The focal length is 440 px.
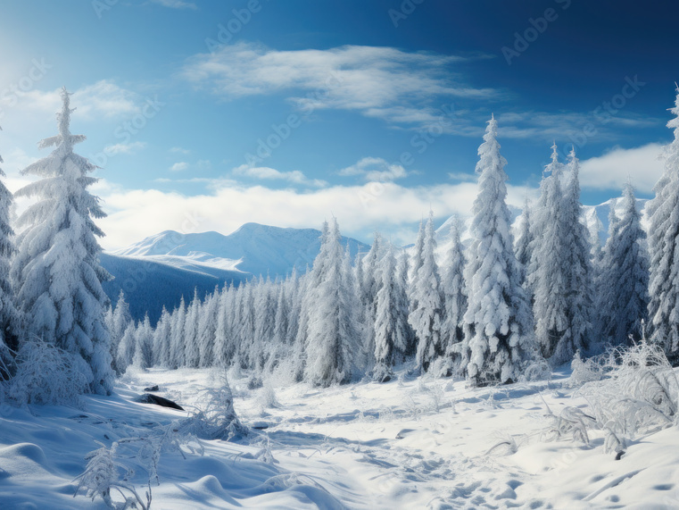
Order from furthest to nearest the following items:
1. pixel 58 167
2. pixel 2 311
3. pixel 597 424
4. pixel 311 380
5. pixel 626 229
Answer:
1. pixel 311 380
2. pixel 626 229
3. pixel 58 167
4. pixel 2 311
5. pixel 597 424

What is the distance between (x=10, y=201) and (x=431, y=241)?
27.7 meters

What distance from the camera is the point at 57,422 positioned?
31.2 feet

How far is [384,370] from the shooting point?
33282 mm

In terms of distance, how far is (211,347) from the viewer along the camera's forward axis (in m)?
69.9

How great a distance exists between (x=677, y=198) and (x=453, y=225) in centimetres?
1532

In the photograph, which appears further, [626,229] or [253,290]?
[253,290]

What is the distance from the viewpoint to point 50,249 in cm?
1763

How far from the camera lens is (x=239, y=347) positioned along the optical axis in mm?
63822

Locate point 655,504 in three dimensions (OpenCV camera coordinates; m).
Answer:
(3.80, 3.00, 5.27)

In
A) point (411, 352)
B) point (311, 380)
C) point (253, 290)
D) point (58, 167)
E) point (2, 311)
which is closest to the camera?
point (2, 311)

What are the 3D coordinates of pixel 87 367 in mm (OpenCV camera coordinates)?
(-9516, 4260, 17018)

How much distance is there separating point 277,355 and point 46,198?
35.0 m

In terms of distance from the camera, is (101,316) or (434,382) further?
(434,382)

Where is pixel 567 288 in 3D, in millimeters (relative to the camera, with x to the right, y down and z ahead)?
(14440, 2146, 27783)

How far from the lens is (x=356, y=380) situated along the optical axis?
35.7m

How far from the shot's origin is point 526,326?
73.3ft

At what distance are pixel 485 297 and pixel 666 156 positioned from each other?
1170 centimetres

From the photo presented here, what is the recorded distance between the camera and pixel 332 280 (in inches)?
1382

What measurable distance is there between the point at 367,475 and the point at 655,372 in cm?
586

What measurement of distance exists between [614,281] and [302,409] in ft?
70.6

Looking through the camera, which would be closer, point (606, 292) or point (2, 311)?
point (2, 311)

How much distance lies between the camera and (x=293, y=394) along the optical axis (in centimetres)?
3451
